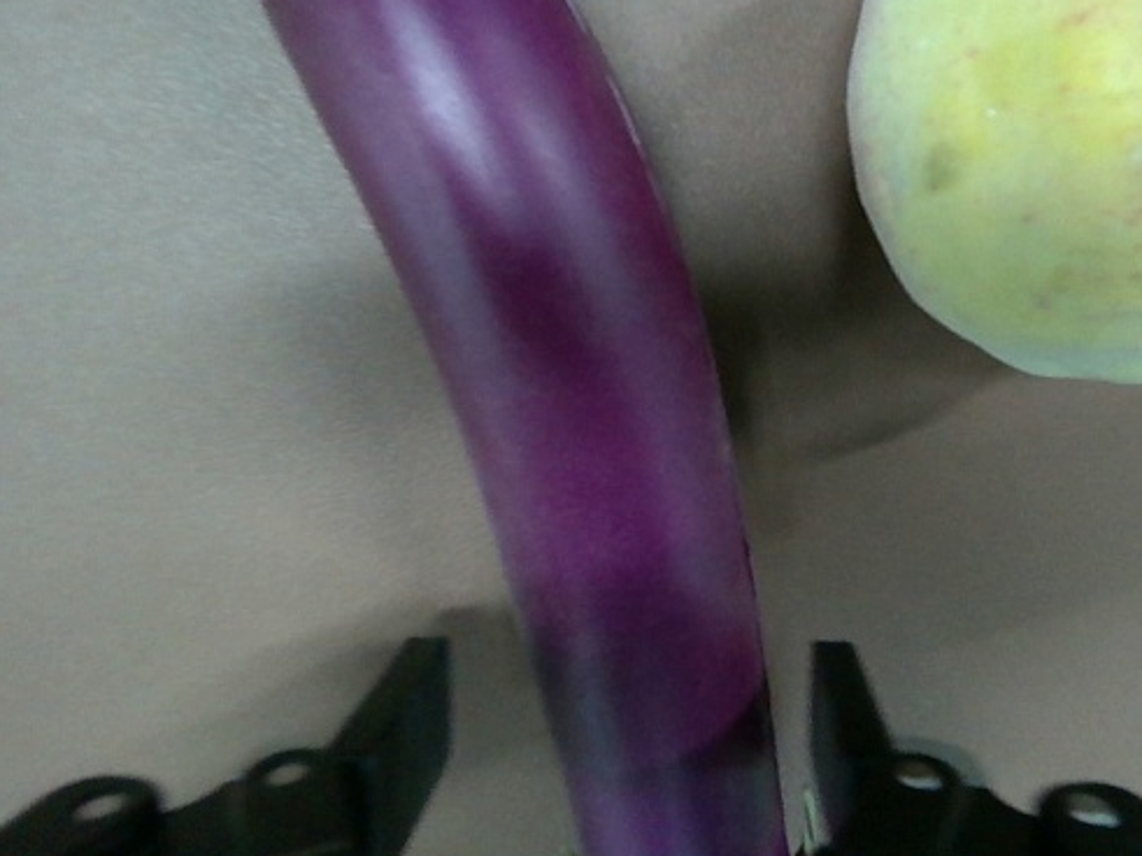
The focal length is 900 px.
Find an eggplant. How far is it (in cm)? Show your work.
Position in the image: (519, 308)
Endpoints: (432, 352), (682, 258)
Span in pixels = √((682 − 432)² + (352 − 258)²) = 267 px
Actual span ≈ 3.9 cm
Distance from the camera = focal length × actual span ÷ span in pixels = 900 × 3.9 ÷ 267 = 13.1 cm
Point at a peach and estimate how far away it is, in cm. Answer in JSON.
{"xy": [1122, 77], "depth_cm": 9.8}
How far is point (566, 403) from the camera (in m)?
0.128
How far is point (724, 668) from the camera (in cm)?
14.3
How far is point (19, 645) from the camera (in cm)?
15.1
